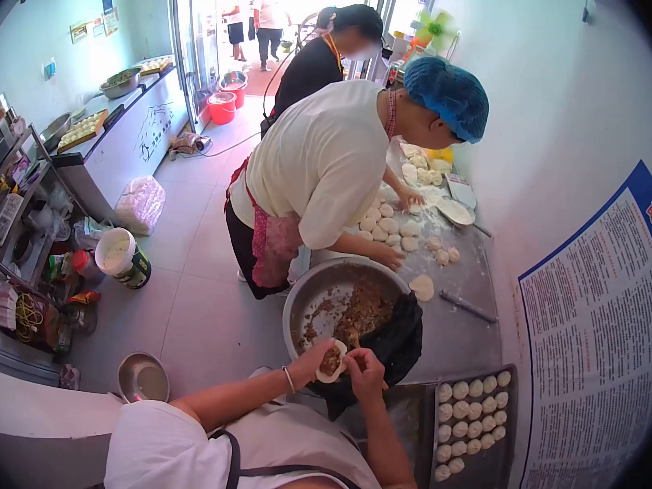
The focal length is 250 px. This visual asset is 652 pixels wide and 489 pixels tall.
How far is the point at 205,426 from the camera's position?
12.14 inches

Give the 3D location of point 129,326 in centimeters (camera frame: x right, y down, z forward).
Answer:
(-124.9, 54.3, 119.3)

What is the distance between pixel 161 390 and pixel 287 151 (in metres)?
1.39

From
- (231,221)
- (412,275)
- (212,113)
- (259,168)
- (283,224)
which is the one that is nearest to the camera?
(259,168)

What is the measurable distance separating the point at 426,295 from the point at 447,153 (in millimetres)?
793

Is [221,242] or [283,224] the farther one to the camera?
[221,242]

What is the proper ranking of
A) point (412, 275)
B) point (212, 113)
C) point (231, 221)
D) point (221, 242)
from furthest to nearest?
point (212, 113), point (221, 242), point (412, 275), point (231, 221)

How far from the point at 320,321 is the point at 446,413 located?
1.643 ft

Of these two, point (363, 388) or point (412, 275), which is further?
point (412, 275)

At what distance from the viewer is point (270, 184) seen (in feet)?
1.99

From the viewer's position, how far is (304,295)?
0.69m

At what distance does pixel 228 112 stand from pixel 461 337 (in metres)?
2.63

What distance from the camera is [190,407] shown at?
0.968 feet

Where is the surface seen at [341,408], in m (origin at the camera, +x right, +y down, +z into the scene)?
(0.045, 0.416, 0.541)

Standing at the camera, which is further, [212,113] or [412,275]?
[212,113]

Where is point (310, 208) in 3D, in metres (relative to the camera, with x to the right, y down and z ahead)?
(-0.036, -0.084, 0.589)

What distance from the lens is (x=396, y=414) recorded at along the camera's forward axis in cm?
77.6

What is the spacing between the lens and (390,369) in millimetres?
595

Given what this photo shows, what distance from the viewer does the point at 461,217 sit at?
1.01 metres

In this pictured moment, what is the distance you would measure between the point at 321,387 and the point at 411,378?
1.207 ft

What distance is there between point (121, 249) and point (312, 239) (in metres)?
1.25

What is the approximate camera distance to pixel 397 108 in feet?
1.52

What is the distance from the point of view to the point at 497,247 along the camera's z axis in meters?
0.93
